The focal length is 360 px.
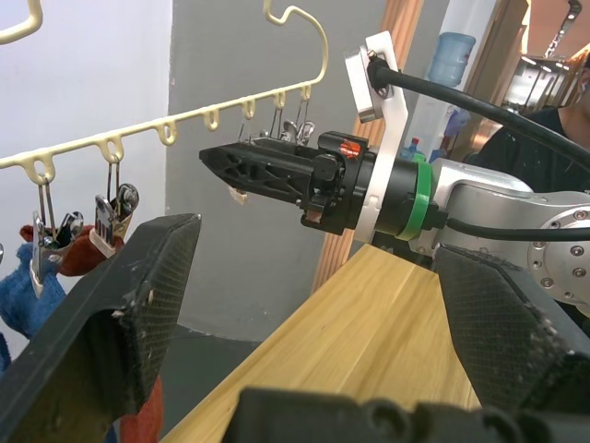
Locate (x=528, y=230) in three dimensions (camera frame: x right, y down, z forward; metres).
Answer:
(0.114, 0.005, 0.176)

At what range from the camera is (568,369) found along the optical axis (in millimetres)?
61

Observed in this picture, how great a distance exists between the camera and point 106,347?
0.063 meters

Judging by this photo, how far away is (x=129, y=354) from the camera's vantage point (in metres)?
0.065

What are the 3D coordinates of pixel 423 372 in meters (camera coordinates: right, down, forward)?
(0.150, 0.178, 0.425)

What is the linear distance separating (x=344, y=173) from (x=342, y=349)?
314mm

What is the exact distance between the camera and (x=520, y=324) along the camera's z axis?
6.9 centimetres

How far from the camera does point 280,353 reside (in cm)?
43.6

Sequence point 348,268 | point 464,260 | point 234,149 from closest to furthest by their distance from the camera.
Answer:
point 464,260, point 234,149, point 348,268

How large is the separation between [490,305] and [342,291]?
483 mm

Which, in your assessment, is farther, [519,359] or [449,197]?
[449,197]

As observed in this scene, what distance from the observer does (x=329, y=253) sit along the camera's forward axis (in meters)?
0.617

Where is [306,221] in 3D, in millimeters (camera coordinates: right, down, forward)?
(6, 1, 212)

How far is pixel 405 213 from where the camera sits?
20.1 cm

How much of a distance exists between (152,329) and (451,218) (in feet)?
0.587

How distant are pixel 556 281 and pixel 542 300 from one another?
0.156 m

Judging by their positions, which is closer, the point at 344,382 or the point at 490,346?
the point at 490,346

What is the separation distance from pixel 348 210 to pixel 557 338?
0.149 metres

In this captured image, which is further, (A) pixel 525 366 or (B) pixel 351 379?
(B) pixel 351 379

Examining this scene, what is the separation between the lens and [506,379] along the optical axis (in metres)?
0.072

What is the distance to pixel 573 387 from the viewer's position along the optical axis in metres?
0.061

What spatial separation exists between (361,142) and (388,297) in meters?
0.384

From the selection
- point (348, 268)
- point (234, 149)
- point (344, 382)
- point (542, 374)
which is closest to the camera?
point (542, 374)
